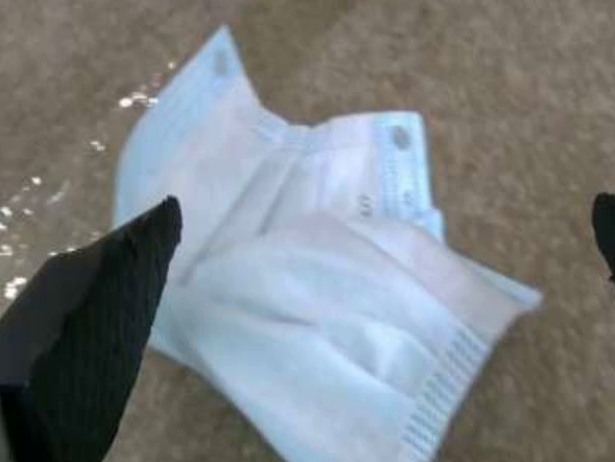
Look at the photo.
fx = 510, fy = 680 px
Do you think the mask at (326, 300) or the surface at (65, 301) is closer to the camera?
A. the mask at (326, 300)
B. the surface at (65, 301)
Answer:
B
The surface at (190, 408) is how far from the camera?
A. 15.6 cm
B. 7.6 cm
Answer:
A
What's the z-distance of the surface at (285, 217) from the camera?
A. 3.9 cm
B. 8.2 cm
C. 1.9 cm
D. 16.9 cm
Answer:
D
Need depth of the surface at (329, 240) from the camera.
A. 4.7 cm
B. 14.4 cm
C. 25.3 cm
D. 8.2 cm
Answer:
B
So how far away from us is the surface at (41, 72) in this picture?
A. 66.6 cm
B. 38.4 cm
C. 12.8 cm
D. 22.1 cm
Answer:
D
What's the additional depth of the surface at (324, 175) compared with the surface at (285, 319)?
A. 3.9 cm
B. 0.9 cm
C. 8.0 cm
D. 1.9 cm
Answer:
A
What distance is there between the surface at (190, 408) and the mask at (326, 300)?
A. 11.0 cm
B. 5.1 cm
Answer:
B
